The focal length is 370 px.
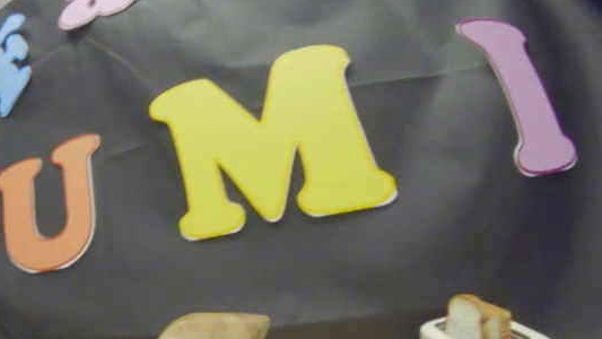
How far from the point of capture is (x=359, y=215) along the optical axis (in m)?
0.584

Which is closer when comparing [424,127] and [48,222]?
[424,127]

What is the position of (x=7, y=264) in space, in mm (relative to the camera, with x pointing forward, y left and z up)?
(654, 689, -220)

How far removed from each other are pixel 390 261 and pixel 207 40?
0.546m

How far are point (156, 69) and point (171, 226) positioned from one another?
14.40 inches

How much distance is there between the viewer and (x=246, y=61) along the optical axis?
0.663 meters

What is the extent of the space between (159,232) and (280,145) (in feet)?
0.919

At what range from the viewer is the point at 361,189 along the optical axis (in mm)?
588

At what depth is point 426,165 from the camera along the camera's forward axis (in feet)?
1.897

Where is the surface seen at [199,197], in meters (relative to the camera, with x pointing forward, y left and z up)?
(0.629, 0.175, -0.053)

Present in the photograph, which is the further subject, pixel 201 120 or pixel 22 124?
pixel 22 124

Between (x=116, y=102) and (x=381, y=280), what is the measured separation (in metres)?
0.628

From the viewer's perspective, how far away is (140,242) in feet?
2.062

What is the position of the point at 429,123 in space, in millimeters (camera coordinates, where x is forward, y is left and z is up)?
(587, -215, 99)

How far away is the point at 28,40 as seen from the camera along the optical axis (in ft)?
2.698

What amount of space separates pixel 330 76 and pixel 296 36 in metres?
0.109

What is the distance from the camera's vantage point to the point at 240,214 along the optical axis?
2.013 ft

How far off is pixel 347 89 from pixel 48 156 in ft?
2.127

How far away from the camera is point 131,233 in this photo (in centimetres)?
63.4

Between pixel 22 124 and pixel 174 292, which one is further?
pixel 22 124

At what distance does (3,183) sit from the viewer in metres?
0.713
